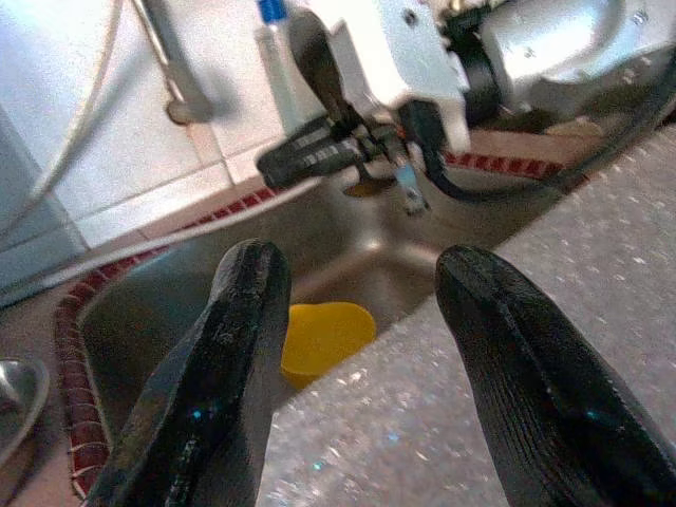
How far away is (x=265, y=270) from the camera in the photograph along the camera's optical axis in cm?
8.6

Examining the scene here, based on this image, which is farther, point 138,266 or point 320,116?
point 138,266

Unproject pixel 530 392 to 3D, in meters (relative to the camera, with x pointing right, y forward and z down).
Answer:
(0.028, 0.063, 0.021)

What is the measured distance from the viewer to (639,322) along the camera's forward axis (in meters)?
0.18

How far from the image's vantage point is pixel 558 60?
0.19 metres

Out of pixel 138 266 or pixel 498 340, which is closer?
pixel 498 340

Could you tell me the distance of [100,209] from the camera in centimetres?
48.0

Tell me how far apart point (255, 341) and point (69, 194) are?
0.49m

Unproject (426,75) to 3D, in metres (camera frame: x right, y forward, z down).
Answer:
(0.032, 0.161, -0.067)

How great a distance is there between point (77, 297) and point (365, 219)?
0.35m

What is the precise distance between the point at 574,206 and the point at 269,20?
0.41m

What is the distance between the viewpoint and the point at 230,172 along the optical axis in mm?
560

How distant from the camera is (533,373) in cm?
6.2

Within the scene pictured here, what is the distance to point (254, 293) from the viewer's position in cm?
7.6

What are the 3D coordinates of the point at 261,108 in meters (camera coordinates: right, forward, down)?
(-0.107, 0.564, -0.190)

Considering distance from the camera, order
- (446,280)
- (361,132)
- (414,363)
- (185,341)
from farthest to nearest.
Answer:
(361,132), (414,363), (446,280), (185,341)

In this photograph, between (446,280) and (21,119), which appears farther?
(21,119)

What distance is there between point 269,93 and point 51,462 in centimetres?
47.3

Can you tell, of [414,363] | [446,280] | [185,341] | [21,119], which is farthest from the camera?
[21,119]

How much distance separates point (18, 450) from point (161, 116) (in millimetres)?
374

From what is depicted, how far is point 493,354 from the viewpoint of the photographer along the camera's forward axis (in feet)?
0.24

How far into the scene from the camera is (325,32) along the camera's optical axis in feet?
0.55

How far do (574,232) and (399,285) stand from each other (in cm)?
31.7
